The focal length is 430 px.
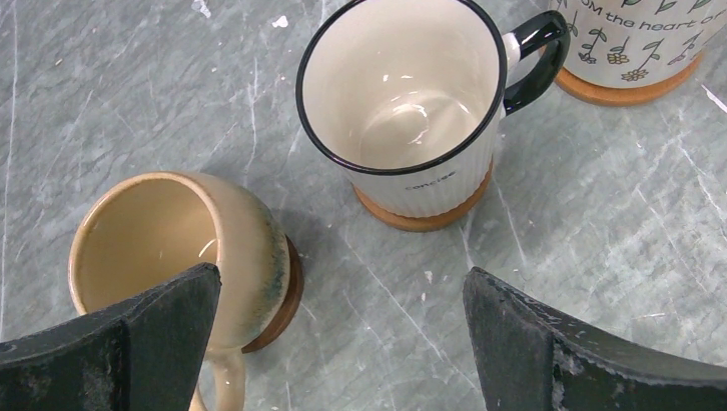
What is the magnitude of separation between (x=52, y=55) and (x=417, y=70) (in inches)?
13.77

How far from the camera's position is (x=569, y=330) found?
88mm

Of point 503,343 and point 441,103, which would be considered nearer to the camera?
point 503,343

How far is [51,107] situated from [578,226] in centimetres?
42.2

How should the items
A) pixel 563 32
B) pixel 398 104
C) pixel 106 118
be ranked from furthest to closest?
pixel 106 118 > pixel 398 104 > pixel 563 32

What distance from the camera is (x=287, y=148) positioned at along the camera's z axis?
0.30 m

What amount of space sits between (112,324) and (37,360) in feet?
0.07

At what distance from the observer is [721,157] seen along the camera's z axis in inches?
9.51

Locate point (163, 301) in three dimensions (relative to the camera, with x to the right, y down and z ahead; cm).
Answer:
(-5.0, 2.4, 10.6)

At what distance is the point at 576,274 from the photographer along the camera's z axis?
24.3cm

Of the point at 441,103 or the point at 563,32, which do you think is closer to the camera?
the point at 563,32

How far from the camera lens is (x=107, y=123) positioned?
0.35m

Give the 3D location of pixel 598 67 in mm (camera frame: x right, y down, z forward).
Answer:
(130, -76, 242)

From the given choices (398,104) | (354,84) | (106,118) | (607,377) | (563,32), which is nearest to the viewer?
(607,377)

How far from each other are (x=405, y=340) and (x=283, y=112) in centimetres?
17.9

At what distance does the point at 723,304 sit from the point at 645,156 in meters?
0.09

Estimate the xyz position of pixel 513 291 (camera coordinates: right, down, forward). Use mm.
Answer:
(39, 23, 113)

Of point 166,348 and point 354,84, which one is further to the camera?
point 354,84

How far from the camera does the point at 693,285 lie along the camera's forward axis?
0.23 metres

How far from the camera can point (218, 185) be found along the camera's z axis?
0.714ft

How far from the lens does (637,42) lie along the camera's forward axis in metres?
0.21

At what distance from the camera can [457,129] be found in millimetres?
232

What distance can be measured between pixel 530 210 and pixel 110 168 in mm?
311
